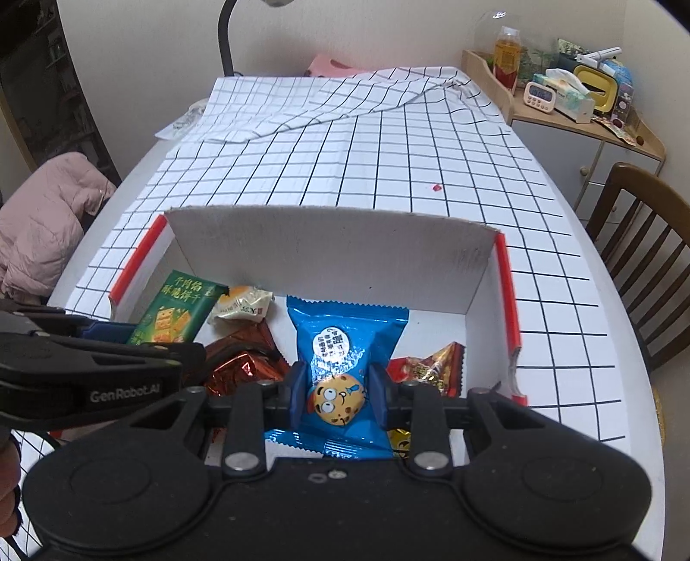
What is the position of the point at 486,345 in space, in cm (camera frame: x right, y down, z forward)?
(10.5, 3.7, 21.1)

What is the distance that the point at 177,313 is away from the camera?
0.603ft

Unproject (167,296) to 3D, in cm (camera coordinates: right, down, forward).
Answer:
(-11.4, 0.2, 19.3)

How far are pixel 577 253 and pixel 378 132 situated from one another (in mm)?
384

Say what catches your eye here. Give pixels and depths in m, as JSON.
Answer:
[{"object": "blue cookie packet", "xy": [340, 367], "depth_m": 0.141}, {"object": "box", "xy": [327, 255], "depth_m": 0.261}]

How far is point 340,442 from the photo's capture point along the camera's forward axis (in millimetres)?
132

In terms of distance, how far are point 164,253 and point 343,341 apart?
0.630ft

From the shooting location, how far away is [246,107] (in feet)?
2.04

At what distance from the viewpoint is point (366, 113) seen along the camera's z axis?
57.4 cm

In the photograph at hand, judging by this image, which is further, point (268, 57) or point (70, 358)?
point (268, 57)

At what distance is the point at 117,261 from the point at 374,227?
36.4cm

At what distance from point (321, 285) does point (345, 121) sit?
0.42 metres

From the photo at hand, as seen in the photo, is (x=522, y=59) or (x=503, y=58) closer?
(x=503, y=58)

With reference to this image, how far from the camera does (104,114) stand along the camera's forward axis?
0.78 meters

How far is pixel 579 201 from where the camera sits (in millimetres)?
683

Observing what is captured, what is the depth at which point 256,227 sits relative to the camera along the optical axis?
9.81 inches

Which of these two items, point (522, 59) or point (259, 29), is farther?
point (259, 29)

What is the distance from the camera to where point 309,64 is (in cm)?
74.9
